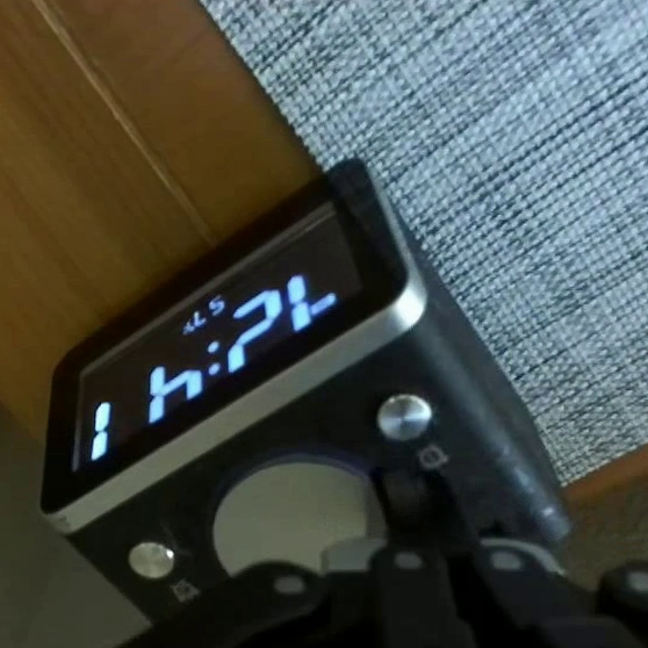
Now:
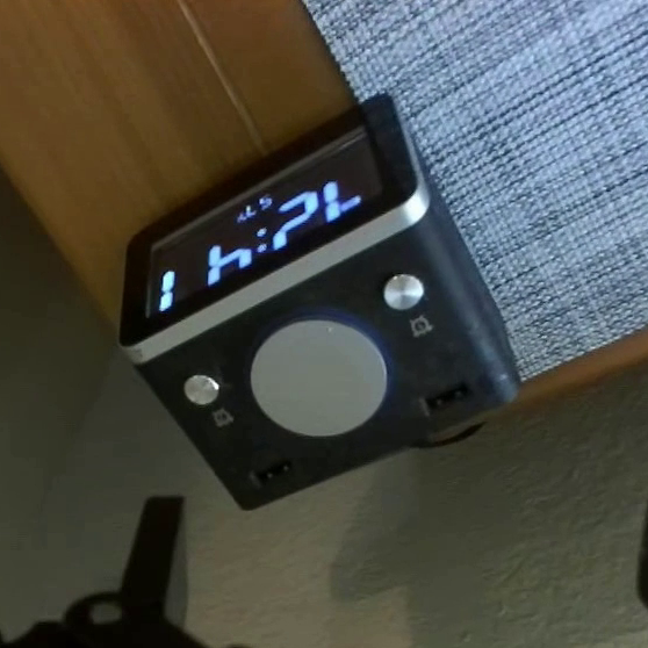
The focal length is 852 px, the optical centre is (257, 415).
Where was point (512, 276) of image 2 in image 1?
[538, 363]
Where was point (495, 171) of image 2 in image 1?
[503, 238]
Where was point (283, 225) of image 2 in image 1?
[240, 337]
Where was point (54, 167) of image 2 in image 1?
out of view
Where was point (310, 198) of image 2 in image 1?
[272, 298]
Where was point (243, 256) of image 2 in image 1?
[192, 380]
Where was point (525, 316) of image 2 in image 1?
[559, 409]
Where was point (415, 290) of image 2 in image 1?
[419, 413]
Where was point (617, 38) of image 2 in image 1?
[643, 61]
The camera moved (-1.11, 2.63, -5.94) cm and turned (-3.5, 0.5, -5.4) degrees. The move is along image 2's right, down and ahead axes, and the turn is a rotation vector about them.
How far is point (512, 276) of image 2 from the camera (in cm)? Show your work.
Match in image 1: (538, 363)
Lens distortion: small
Corrected for the turn = (538, 363) rotated by (3.5, -0.5, 5.4) degrees = (537, 337)
Shift in y = 337 − 276 = 61 px
Pixels from centre = 337 − 415 = -78 px
Depth = (focal length × move down − pixels from centre × move ahead) ÷ shift = (852 × 2.63 − (-78) × (-5.94)) ÷ 61 = (2240.76 − 463.32) ÷ 61 = 1777.44 ÷ 61 = 29.1 cm
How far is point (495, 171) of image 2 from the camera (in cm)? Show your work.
Match in image 1: (503, 238)
Lens distortion: small
Corrected for the turn = (503, 238) rotated by (3.5, -0.5, 5.4) degrees = (517, 208)
Shift in y = 208 − 171 = 37 px
Pixels from centre = 208 − 415 = -207 px
Depth = (focal length × move down − pixels from centre × move ahead) ÷ shift = (852 × 2.63 − (-207) × (-5.94)) ÷ 37 = (2240.76 − 1229.58) ÷ 37 = 1011.18 ÷ 37 = 27.3 cm
